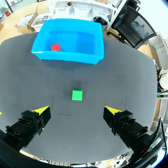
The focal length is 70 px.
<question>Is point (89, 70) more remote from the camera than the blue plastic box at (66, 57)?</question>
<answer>yes</answer>
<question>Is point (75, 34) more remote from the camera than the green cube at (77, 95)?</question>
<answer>yes</answer>
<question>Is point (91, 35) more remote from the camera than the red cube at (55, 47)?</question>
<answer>yes</answer>
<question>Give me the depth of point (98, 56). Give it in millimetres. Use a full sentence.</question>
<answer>From the lens, point (98, 56) is about 196 mm away.</answer>
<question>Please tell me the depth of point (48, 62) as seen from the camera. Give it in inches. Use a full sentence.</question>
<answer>Relative to the camera, point (48, 62) sits at a depth of 9.4 in.</answer>
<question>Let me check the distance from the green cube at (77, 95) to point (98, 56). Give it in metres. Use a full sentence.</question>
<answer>The Euclidean distance from the green cube at (77, 95) to point (98, 56) measures 0.126 m.</answer>
